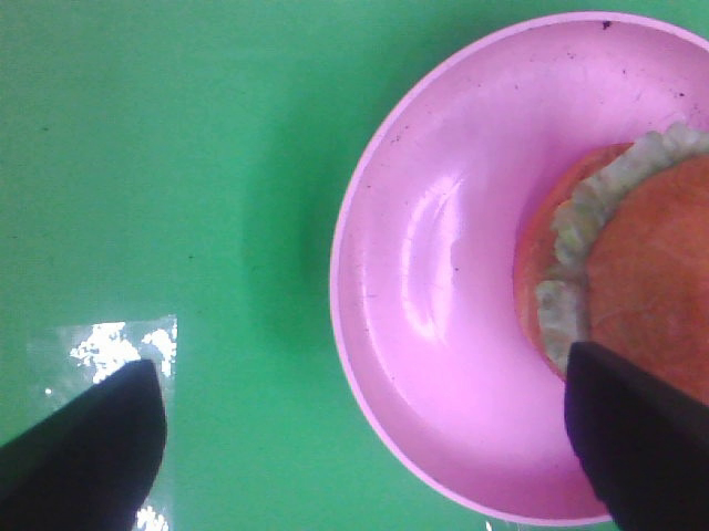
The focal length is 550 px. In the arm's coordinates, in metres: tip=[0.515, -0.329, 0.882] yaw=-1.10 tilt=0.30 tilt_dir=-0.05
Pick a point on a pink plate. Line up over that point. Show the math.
Pink plate: at (461, 398)
Spot straight below the gripper: (307, 290)
Offset right in the image ≈ 0.067 m
Offset up in the image ≈ -0.047 m
Image right, in the arm's axes = (cos(yaw), sin(yaw)) = (cos(-1.10), sin(-1.10)) = (0.454, -0.891)
Image up, in the arm's axes = (-sin(yaw), cos(yaw)) = (0.891, 0.454)
Move = offset right × image right + offset up × image up = 0.067 × (0.454, -0.891) + (-0.047) × (0.891, 0.454) = (-0.011, -0.081) m
Target = tip + move = (0.515, -0.329) + (-0.011, -0.081) = (0.504, -0.410) m
Distance to move = √((-0.011)² + (-0.081)²) = 0.082 m
Lined up before moving (within 0.02 m)? 0.082 ≥ 0.02, so no
